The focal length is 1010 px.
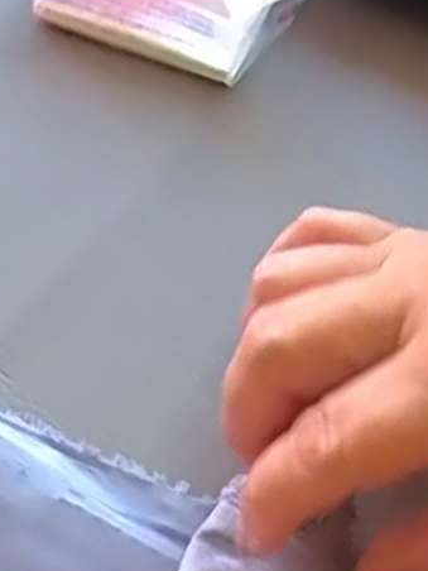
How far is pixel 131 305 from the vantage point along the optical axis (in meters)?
0.296

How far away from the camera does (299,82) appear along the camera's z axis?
33.1 centimetres

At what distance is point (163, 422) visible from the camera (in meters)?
0.279

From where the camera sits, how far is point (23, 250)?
30.8cm

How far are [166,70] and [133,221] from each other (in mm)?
57

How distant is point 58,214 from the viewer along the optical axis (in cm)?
31.3

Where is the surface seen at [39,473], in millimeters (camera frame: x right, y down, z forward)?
(-44, 48, 266)

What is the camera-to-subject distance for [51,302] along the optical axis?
0.299m

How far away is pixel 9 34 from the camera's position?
34.5cm

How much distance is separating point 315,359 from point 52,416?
91mm

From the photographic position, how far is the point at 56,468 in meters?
0.270

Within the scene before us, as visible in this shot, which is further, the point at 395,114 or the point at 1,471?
the point at 395,114

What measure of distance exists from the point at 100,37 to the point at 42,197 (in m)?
0.061

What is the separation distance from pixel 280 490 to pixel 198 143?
0.445 ft

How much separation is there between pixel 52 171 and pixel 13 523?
4.45 inches

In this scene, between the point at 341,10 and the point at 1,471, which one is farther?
the point at 341,10

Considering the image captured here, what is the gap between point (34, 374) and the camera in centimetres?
28.7

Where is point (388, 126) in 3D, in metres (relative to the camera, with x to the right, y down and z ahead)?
(0.057, -0.052, 0.327)

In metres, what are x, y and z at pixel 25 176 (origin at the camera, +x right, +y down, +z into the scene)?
(-0.059, -0.035, 0.322)
